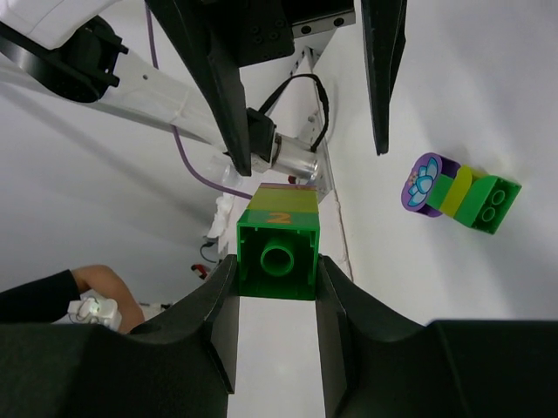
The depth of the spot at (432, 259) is 35 cm.
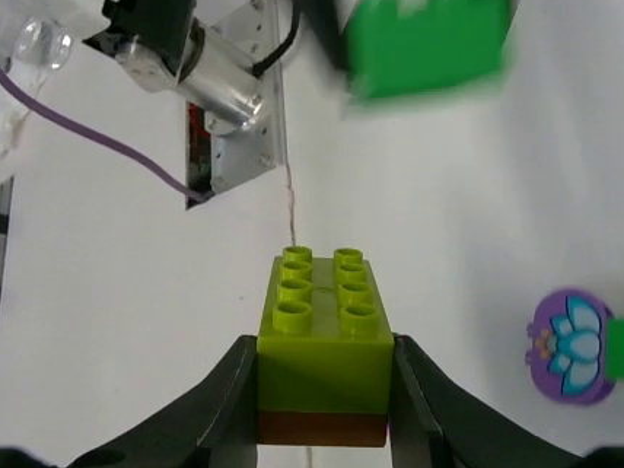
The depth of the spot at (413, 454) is 10 cm.
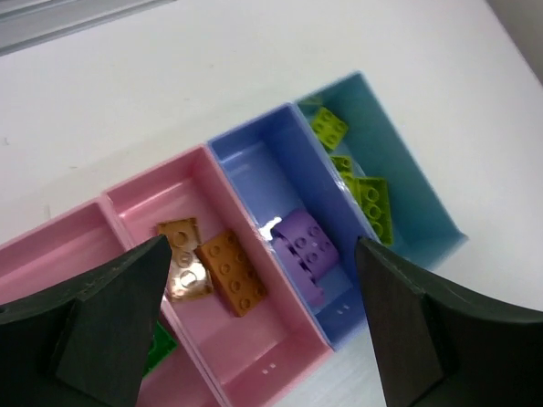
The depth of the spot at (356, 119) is 33 cm.
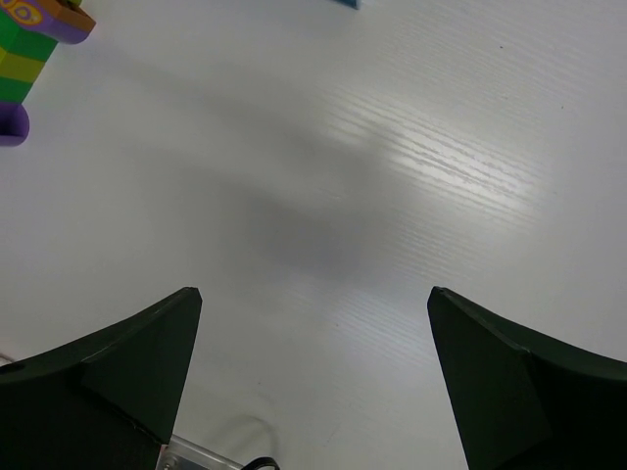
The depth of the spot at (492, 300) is 27 cm.
